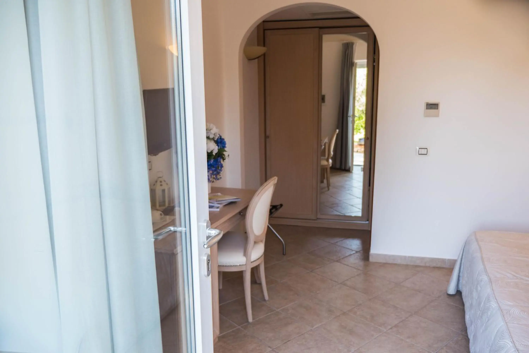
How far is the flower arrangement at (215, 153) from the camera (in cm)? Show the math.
Edges: (212, 124), (214, 182)
Real size ≈ 37.8 cm
Size in pixels = sqrt((214 - 212)^2 + (182 - 124)^2) = 58 px
Focal length ≈ 440 px
Depth = focal length * real size / size in pixels = 440 * 37.8 / 58 = 286.8 cm
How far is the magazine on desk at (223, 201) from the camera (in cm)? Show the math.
Edges: (208, 200), (240, 200)
Real size ≈ 20.7 cm
Size in pixels = 240 - 208 = 32 px
Depth = focal length * real size / size in pixels = 440 * 20.7 / 32 = 284.6 cm
